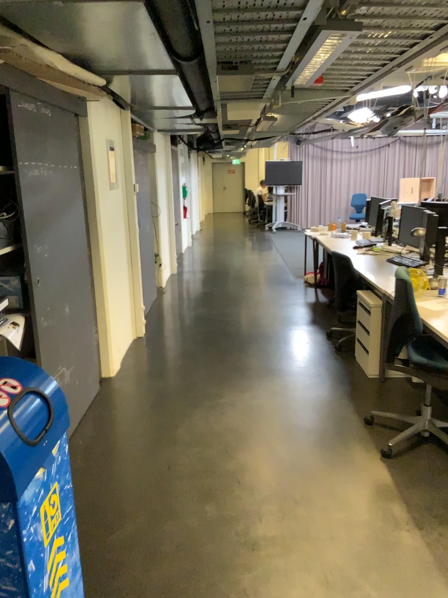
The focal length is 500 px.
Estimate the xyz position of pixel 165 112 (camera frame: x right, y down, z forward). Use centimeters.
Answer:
(-57, -179, 497)

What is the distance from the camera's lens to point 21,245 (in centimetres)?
275

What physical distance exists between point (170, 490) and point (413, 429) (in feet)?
4.68

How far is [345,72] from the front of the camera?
9.47 feet

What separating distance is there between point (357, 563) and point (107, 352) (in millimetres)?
2624

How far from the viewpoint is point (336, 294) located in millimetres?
4965

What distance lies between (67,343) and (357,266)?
8.30 feet

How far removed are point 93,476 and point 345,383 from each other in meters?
2.04

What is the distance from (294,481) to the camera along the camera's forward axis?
265 centimetres

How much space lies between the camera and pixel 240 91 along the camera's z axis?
292 centimetres

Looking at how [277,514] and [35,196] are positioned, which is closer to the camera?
[277,514]

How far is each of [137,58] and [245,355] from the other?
2676 millimetres

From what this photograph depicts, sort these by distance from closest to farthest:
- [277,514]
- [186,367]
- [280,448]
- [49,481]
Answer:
[49,481] < [277,514] < [280,448] < [186,367]

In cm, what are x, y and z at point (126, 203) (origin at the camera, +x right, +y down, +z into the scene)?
(-91, -84, 470)

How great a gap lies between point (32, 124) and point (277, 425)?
231 cm

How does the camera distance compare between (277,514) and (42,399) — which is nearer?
(42,399)

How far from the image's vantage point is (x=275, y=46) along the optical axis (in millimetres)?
2115

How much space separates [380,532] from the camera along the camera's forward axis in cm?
227

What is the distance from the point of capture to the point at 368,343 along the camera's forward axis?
3.84 meters

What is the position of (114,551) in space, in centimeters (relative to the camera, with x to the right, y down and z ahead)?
(-47, 113, 217)

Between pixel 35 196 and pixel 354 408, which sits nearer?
pixel 35 196

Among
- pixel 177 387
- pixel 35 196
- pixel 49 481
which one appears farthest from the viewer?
pixel 177 387

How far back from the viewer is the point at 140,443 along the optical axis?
3.05 m
